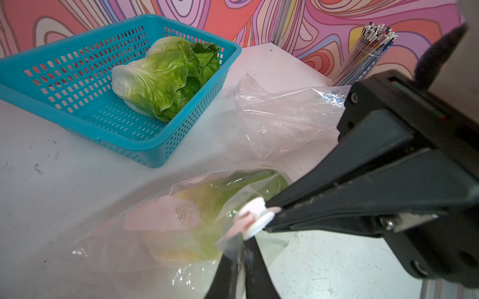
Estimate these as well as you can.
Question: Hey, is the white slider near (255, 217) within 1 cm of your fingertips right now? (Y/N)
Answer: N

